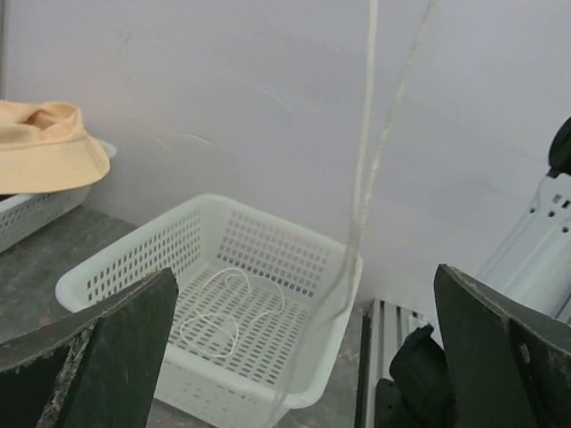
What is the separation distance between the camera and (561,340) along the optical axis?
0.266ft

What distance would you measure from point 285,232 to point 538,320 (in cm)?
59.7

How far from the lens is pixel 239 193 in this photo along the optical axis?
2.497 ft

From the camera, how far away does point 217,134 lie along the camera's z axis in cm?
73.6

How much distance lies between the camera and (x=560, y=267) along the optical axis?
372 mm

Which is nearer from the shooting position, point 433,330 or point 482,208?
point 433,330

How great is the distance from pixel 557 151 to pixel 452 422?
26.4 centimetres

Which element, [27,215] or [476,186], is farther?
[476,186]

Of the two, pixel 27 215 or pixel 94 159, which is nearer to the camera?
pixel 27 215

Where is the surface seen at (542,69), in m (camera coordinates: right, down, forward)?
(0.354, -0.199, 0.603)

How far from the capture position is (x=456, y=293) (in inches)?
4.88

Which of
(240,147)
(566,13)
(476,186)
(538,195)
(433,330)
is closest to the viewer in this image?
(538,195)

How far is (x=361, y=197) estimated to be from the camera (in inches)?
27.99

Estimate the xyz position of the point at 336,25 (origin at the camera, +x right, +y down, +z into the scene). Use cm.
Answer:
(7.3, -26.8, 64.4)

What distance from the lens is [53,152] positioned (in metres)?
0.582

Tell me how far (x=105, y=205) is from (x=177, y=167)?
159 mm

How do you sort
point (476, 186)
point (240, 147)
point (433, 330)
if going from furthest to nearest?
point (240, 147) → point (476, 186) → point (433, 330)

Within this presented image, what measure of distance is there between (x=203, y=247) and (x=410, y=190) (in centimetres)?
33.2

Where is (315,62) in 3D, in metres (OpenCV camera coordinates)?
(0.045, -0.222, 0.667)

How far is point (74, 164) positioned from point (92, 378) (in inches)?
22.34

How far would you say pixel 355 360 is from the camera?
0.610 meters

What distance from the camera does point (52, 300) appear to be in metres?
0.549

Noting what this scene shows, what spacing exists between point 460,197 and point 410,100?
6.67 inches
